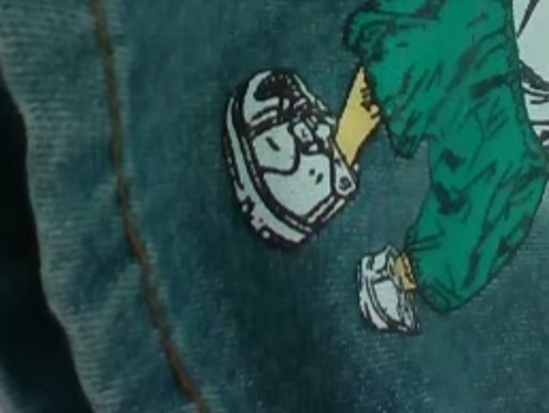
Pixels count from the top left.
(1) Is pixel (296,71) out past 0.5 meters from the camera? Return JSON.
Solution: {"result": false}
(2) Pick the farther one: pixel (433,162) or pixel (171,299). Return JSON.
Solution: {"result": "pixel (433,162)"}
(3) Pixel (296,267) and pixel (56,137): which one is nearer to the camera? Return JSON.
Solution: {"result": "pixel (56,137)"}
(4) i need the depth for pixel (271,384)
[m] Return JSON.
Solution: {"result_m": 0.191}
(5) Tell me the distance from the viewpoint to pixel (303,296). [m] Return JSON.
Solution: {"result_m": 0.197}
